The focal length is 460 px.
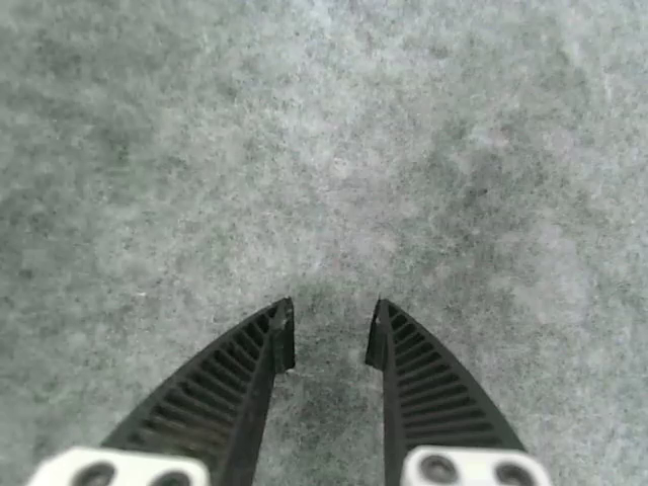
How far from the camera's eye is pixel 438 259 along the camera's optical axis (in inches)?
5.67

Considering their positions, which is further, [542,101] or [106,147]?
[542,101]

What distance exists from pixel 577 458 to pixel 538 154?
100 millimetres

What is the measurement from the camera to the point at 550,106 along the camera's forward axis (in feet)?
0.506

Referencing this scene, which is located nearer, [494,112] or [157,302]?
[157,302]

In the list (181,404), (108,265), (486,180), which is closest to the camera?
(181,404)

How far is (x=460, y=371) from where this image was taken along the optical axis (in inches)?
3.89

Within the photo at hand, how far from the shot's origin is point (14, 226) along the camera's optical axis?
12.4 cm

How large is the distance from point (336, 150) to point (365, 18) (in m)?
0.044

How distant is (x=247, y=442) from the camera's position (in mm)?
88

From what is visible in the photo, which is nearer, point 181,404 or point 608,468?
point 181,404

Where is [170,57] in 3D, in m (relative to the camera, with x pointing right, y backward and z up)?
(-0.048, -0.134, 0.055)

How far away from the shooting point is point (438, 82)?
148mm

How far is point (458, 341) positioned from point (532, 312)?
0.089 feet

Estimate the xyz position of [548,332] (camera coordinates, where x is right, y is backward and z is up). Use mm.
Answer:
(70, -149, -29)

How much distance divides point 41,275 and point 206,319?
45 mm

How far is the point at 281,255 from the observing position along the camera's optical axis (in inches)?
5.34

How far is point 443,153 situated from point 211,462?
0.112 m

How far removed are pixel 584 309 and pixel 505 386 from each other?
38 millimetres

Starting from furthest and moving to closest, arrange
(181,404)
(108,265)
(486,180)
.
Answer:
(486,180) → (108,265) → (181,404)

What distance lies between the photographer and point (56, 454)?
12.2cm

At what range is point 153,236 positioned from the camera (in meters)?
0.130

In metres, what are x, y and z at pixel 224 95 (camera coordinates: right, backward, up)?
(-0.033, -0.137, 0.044)
